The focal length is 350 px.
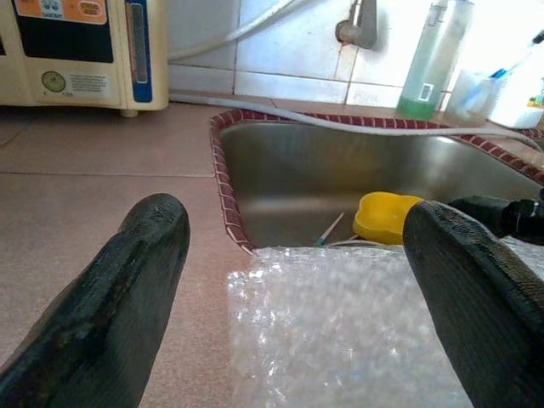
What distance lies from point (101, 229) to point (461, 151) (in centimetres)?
51.7

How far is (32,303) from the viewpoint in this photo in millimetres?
164

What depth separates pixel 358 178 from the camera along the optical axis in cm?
54.6

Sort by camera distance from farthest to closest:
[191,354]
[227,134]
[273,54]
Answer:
[273,54]
[227,134]
[191,354]

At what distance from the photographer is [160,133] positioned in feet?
1.181

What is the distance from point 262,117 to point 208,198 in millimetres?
232

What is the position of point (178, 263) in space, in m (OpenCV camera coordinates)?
(-0.026, 0.016, 0.092)

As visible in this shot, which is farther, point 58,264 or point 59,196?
point 59,196

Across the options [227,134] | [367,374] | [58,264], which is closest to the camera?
[367,374]

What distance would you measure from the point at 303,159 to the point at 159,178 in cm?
26.4

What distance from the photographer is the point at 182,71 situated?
1.592 ft

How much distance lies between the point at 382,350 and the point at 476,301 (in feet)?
0.248

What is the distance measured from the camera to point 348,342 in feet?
0.443

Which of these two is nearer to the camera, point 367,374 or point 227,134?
point 367,374

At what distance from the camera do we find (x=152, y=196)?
0.096 meters

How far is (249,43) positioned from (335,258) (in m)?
0.430

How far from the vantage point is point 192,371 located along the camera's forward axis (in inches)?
5.75

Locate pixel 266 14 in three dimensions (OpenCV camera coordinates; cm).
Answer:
(-1.1, -26.1, 46.8)

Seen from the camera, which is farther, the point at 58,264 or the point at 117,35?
the point at 117,35

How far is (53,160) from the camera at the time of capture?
28.1 centimetres

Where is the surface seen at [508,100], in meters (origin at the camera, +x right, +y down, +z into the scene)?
(0.404, -0.179, 0.587)

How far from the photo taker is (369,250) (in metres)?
0.151

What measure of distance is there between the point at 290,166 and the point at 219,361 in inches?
14.80
